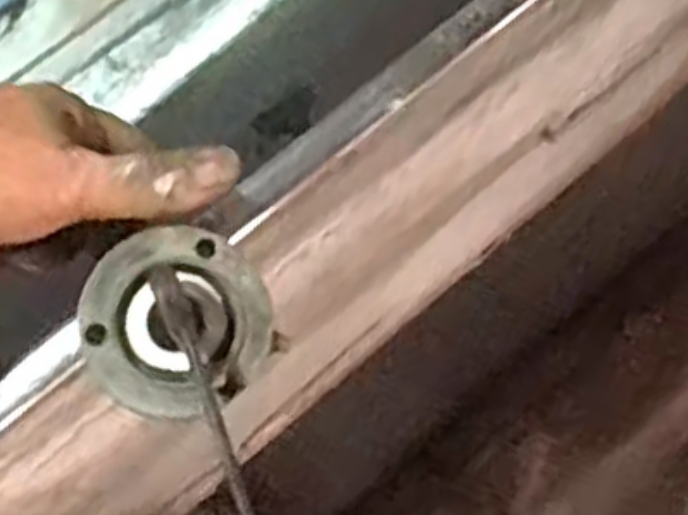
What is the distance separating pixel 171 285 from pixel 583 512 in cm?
92.2

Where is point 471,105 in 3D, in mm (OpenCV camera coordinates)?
(60, -72, 531)

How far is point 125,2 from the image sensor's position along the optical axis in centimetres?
68.4

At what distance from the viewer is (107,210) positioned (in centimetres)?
37.7

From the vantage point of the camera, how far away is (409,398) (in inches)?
48.53

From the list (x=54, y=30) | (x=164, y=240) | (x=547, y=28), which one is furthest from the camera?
(x=54, y=30)

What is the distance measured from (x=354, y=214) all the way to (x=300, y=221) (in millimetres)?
60

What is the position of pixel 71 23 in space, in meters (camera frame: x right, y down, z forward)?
(-0.166, -0.143, 0.675)

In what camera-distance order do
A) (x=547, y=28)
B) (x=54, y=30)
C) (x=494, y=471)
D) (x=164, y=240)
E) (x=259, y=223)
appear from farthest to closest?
(x=494, y=471) → (x=54, y=30) → (x=547, y=28) → (x=259, y=223) → (x=164, y=240)

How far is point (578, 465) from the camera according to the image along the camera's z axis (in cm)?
120.4

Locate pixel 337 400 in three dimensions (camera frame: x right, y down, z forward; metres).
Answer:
(-0.008, 0.159, 1.251)

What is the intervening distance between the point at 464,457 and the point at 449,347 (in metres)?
0.121

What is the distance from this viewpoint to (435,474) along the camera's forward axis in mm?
1196

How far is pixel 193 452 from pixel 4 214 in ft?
1.342

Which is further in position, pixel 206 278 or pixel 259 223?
pixel 259 223

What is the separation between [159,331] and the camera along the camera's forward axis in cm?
38.9

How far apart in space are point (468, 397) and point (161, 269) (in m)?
0.865

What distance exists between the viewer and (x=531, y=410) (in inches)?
46.47

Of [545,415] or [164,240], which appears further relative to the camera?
[545,415]

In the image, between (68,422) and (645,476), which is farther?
(645,476)

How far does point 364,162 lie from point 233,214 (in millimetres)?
72

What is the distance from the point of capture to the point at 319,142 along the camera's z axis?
17.80 inches

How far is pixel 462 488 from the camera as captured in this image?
117.6 cm
